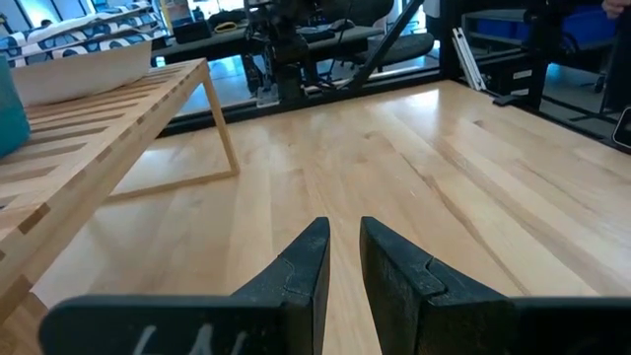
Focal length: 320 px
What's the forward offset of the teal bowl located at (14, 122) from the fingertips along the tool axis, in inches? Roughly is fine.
Around 3 in to go.
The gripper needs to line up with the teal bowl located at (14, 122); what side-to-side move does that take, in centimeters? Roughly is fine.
About 18 cm to the left, I think.
